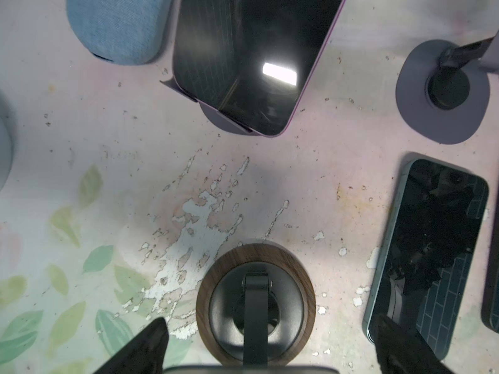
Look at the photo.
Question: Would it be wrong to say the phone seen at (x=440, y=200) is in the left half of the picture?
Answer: yes

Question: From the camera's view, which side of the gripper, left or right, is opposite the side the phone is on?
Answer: left

